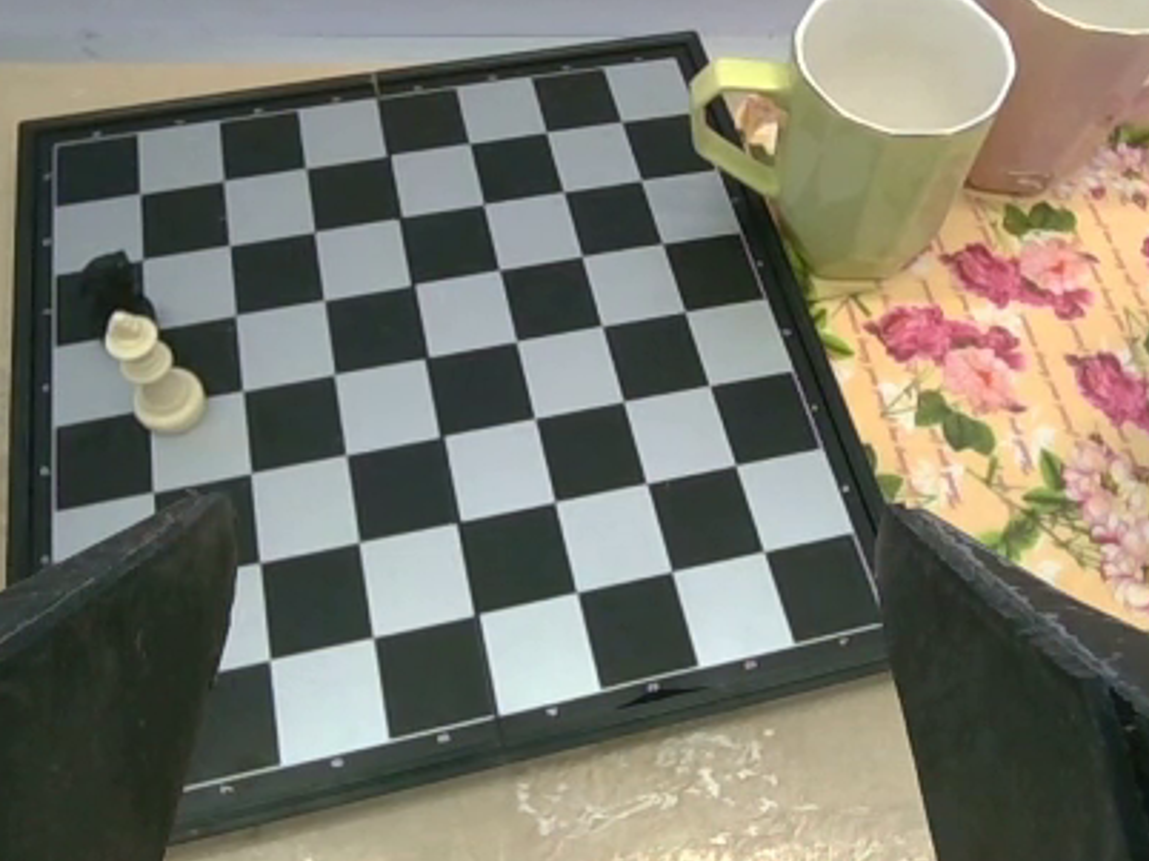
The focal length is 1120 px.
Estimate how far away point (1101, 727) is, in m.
0.083
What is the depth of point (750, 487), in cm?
42.4
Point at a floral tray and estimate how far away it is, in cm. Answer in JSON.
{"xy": [1038, 379], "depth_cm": 47.6}
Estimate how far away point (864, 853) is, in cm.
37.8
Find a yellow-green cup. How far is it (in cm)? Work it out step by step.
Pixel: (893, 87)
Opposite edges: (772, 198), (975, 5)
Size in the image = sqrt((975 - 772)^2 + (198 - 5)^2) = 280 px
Real size ≈ 10.8 cm
Depth = focal length * real size / size in the image = 1120 * 10.8 / 280 = 43.2 cm
